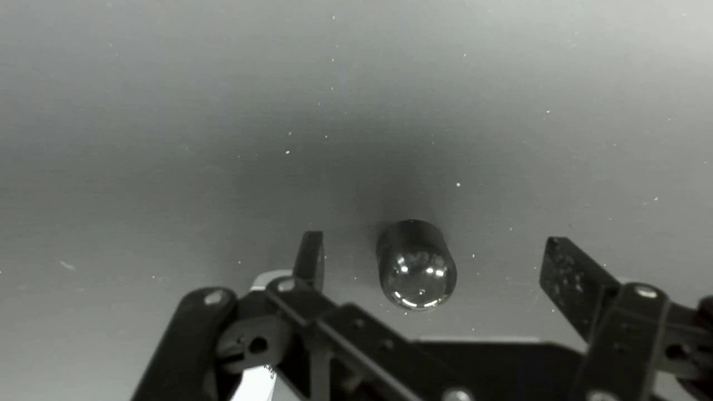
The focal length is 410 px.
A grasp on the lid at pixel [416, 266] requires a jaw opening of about 1.9 in.
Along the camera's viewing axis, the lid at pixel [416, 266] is 10.3 in out.
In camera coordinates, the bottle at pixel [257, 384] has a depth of 10.9 in.
